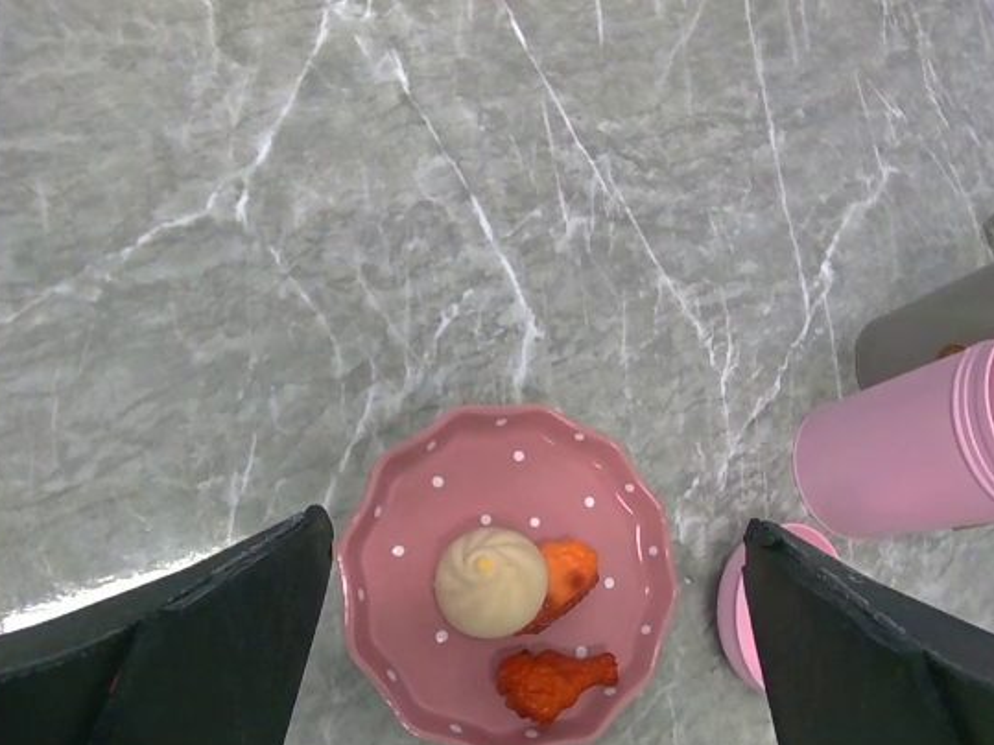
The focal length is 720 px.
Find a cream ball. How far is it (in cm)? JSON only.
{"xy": [489, 581], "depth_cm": 36.1}
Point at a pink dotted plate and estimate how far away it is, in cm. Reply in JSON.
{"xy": [421, 646], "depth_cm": 38.6}
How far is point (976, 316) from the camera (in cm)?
46.8
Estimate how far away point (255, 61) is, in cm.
43.1
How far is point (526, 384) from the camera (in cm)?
45.3
